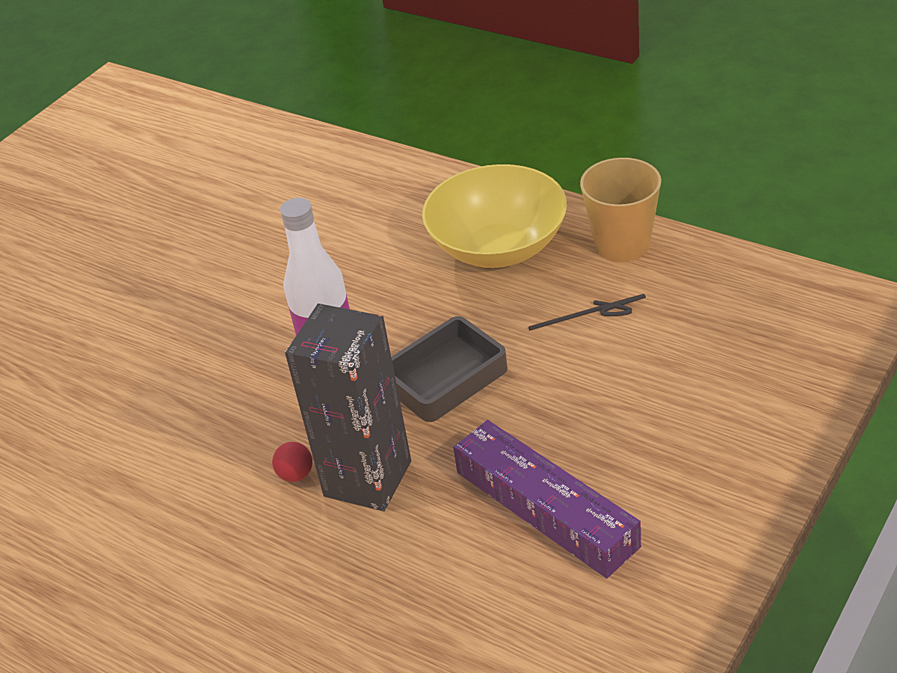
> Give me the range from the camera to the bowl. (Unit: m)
1.60m
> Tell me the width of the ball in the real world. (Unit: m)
0.04m
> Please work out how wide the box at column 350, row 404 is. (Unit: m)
0.09m
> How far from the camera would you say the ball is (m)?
1.31m
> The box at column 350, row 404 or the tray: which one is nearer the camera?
the box
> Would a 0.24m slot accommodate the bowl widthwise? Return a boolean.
true
